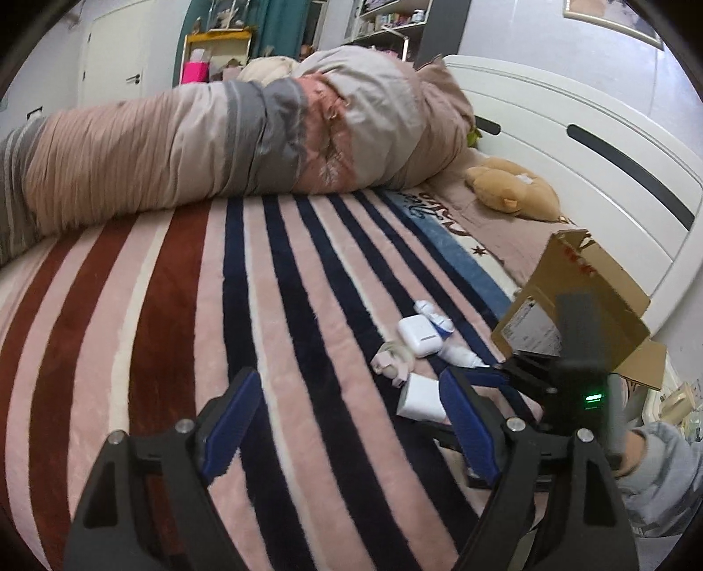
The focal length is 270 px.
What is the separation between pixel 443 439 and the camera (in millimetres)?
181

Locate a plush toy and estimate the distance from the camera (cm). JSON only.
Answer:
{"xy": [514, 189], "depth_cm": 48.1}

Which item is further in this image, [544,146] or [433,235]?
[544,146]

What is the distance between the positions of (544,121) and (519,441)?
1085mm

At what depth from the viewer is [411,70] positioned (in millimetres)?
418

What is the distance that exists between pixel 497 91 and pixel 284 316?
1.217 meters

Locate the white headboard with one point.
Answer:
[593, 145]

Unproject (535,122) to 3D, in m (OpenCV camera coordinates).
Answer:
(0.676, -0.640, 0.652)

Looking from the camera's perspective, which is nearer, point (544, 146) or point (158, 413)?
point (158, 413)

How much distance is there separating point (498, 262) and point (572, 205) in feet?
1.594

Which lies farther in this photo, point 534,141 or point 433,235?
point 534,141

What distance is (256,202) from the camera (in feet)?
1.594

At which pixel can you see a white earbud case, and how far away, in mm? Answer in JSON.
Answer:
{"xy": [420, 336], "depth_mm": 294}

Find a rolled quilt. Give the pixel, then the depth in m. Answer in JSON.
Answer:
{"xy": [220, 132], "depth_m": 0.352}

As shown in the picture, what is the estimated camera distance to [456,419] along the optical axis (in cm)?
9.1

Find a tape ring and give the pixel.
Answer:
[396,356]

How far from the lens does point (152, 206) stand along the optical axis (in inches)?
14.76

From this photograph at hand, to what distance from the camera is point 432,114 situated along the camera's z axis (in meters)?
0.491

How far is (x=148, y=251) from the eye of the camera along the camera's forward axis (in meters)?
0.320

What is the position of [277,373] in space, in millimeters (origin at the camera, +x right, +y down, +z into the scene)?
(-69, 72, 242)

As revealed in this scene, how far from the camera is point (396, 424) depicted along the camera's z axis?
22.7 cm

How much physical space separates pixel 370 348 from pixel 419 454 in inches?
4.91

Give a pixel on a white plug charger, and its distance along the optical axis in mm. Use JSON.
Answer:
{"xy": [420, 398], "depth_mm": 228}
